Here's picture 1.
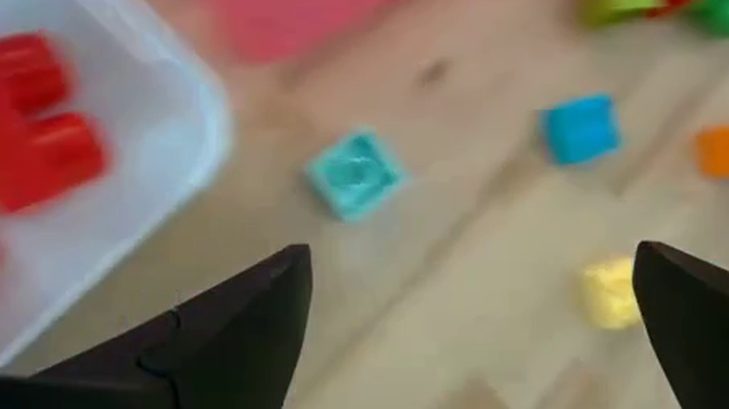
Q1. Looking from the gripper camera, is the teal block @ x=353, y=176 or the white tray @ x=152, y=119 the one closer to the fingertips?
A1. teal block

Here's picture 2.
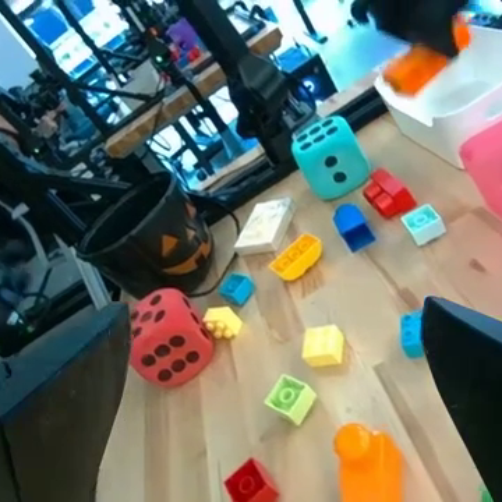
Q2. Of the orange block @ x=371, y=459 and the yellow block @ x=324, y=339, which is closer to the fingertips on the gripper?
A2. orange block

